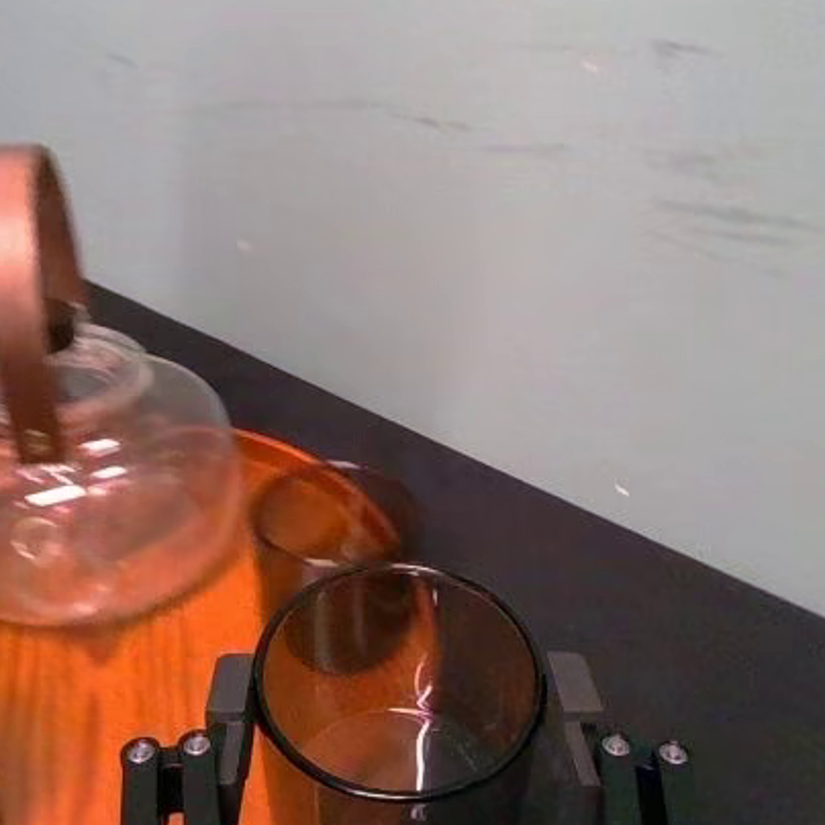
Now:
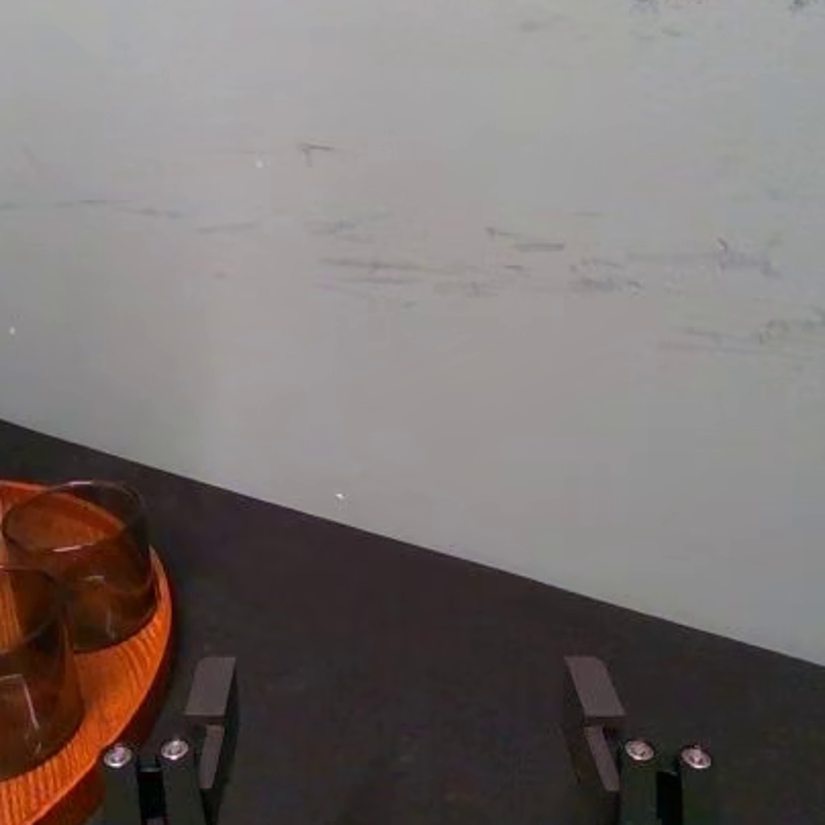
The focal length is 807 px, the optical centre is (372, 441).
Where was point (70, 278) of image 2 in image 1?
[316, 193]
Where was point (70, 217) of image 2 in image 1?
[324, 121]
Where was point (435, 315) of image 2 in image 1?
[813, 291]
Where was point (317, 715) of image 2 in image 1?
hidden
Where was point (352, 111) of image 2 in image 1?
out of view
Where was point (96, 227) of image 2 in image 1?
[355, 135]
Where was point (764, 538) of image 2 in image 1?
out of view
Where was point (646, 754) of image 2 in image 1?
on the gripper
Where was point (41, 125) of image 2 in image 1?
[302, 6]
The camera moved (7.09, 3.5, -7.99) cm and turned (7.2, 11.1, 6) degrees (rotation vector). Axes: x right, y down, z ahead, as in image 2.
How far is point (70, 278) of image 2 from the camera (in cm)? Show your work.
In image 1: (316, 193)
Lens distortion: small
Without the rotation = (316, 193) rotated by (-7.2, -11.1, -6) degrees = (138, 309)
Shift in x = 138 - 70 = 68 px
Pixels from centre = 138 - 372 = -234 px
Depth = (focal length * move right - pixels from centre * move ahead) / shift = (807 * 7.09 - (-234) * (-7.99)) / 68 = (5721.63 - 1869.66) / 68 = 3851.97 / 68 = 56.6 cm
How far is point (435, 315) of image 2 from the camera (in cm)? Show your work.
In image 1: (813, 291)
Lens distortion: small
Without the rotation = (813, 291) rotated by (-7.2, -11.1, -6) degrees = (611, 369)
Shift in x = 611 - 435 = 176 px
Pixels from centre = 611 - 372 = 239 px
Depth = (focal length * move right - pixels from centre * move ahead) / shift = (807 * 7.09 - 239 * (-7.99)) / 176 = (5721.63 - (-1909.61)) / 176 = 7631.24 / 176 = 43.4 cm
